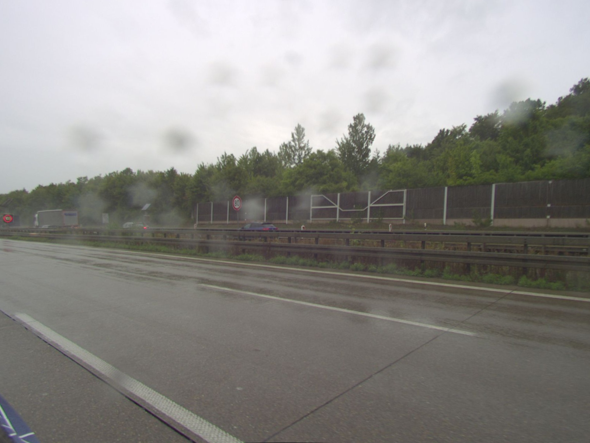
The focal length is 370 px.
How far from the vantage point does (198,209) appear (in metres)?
60.4

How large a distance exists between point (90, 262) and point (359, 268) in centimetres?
1017

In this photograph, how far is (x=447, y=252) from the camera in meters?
10.1

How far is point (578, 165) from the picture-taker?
27.7 meters

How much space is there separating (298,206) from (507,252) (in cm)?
3713

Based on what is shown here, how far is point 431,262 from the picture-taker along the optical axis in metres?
11.1

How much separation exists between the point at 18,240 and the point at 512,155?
166ft

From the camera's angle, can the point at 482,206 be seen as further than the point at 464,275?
Yes

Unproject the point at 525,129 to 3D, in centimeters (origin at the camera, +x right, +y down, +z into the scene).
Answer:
(2354, -911, 3804)

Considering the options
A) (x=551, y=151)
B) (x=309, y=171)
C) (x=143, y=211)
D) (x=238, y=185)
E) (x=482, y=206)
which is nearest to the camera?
(x=482, y=206)

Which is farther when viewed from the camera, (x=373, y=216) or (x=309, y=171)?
(x=309, y=171)

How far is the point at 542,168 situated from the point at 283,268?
29.2 meters

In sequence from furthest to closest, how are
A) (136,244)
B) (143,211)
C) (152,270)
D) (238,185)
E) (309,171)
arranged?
1. (143,211)
2. (238,185)
3. (309,171)
4. (136,244)
5. (152,270)

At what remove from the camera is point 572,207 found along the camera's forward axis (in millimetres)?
28492

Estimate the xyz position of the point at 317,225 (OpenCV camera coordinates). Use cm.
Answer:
(265, 44, 4360)

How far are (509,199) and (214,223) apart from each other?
40658 mm

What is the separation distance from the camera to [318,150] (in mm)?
50130

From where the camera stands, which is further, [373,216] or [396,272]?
[373,216]

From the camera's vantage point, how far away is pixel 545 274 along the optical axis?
945 centimetres

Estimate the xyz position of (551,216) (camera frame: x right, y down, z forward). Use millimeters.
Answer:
(20156, -386, 29412)

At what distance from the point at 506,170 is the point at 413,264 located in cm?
2577

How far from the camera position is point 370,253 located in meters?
11.6

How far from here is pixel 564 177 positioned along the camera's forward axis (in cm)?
2878
